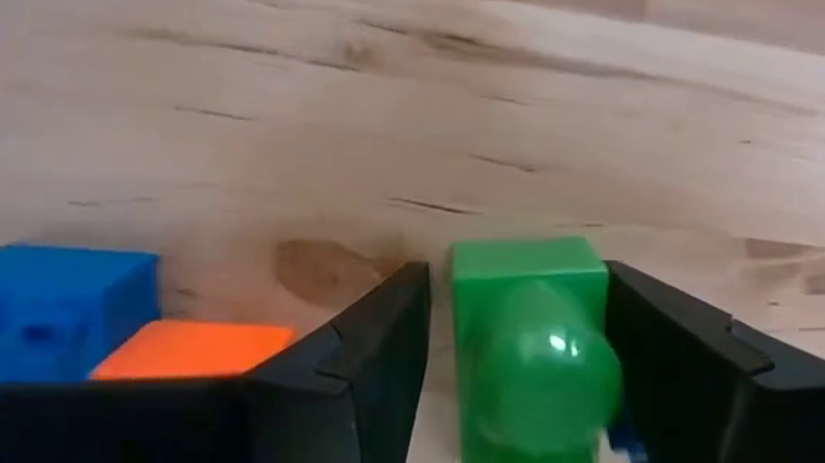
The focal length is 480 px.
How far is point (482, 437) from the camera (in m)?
0.09
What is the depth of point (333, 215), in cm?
10.8
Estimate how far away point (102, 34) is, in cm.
9.4
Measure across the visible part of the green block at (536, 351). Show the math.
Actual span ≈ 2.9 cm
Endpoints: (456, 356), (611, 347)
Span in pixels = √((611 − 456)² + (356 − 347)²) = 155 px
